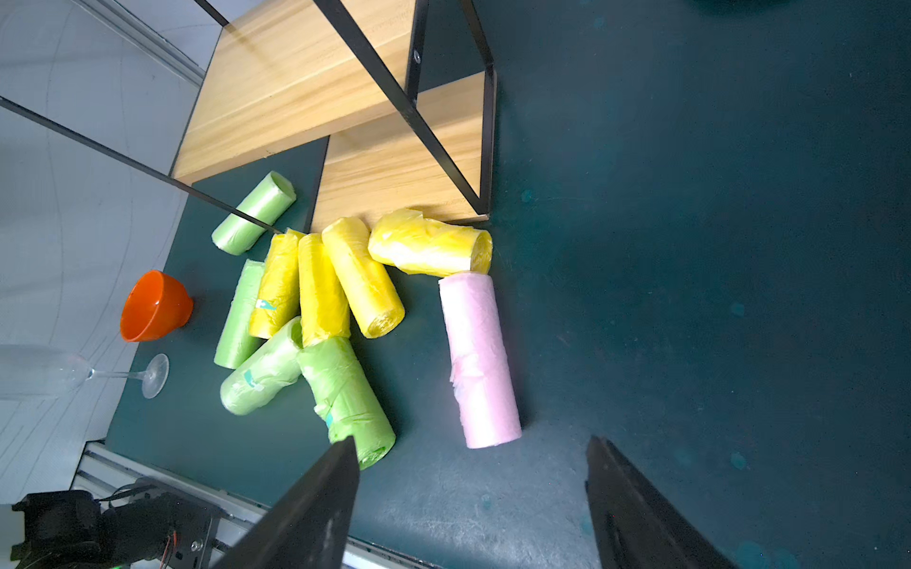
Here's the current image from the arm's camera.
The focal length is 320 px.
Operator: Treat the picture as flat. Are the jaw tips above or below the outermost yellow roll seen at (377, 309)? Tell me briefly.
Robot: The jaw tips appear below the outermost yellow roll seen at (377, 309) in the picture.
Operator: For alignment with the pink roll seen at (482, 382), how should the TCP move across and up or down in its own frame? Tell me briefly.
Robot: Shift 1.2 centimeters right and 10.2 centimeters down.
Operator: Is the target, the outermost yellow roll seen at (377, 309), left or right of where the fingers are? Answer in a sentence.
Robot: In this image, the outermost yellow roll seen at (377, 309) sits on the gripper's left.
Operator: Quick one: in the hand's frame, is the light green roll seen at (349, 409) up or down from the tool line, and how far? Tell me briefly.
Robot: Move the gripper 15.9 centimeters down.
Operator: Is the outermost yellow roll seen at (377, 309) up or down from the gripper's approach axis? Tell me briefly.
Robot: Go down.
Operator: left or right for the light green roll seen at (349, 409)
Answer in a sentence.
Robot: To line up with the light green roll seen at (349, 409), the gripper must shift left.
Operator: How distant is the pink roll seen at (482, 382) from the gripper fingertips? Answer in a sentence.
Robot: From the end effector fingertips to the pink roll seen at (482, 382) it is 17.5 centimeters.
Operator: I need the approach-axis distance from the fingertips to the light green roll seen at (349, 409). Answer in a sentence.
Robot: The gripper's remaining advance to be level with the light green roll seen at (349, 409) is 16.5 centimeters.
